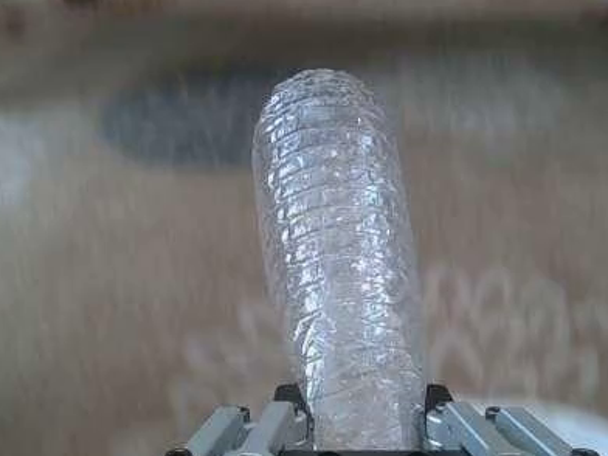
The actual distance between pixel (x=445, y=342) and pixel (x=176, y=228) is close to 29.0 cm.
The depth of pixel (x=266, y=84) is 92.5 cm.
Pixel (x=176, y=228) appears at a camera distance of 60.8 cm.
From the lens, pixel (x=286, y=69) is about 98.1 cm away.
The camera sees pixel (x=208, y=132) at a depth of 79.3 cm.
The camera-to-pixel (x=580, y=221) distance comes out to 60.1 cm.
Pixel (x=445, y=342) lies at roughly 46.4 cm from the camera.
